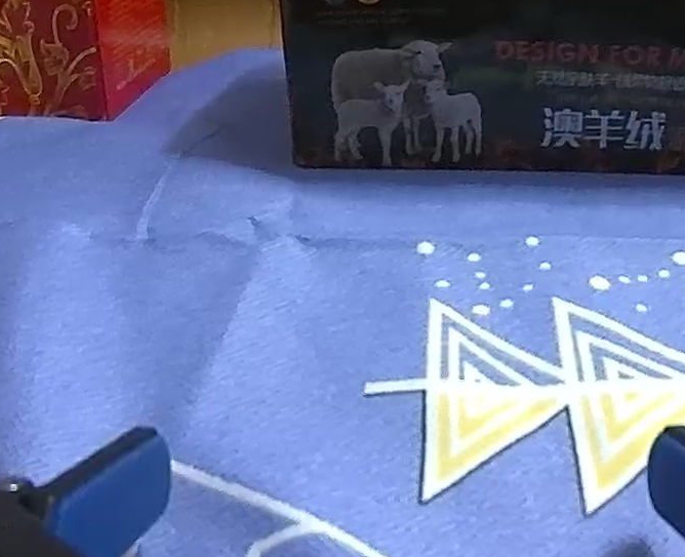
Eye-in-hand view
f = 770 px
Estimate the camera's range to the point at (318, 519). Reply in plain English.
Looks like 15.4 cm.
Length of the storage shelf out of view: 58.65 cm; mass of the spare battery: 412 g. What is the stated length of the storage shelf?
58.65 cm
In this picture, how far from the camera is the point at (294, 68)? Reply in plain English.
Its depth is about 28.1 cm.
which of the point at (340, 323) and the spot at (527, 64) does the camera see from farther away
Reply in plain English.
The more distant is the spot at (527, 64).
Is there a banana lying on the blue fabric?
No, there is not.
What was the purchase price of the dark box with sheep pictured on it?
The photo cannot tell.
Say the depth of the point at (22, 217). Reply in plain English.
Looks like 27.7 cm.
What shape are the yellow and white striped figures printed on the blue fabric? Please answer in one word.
Triangular
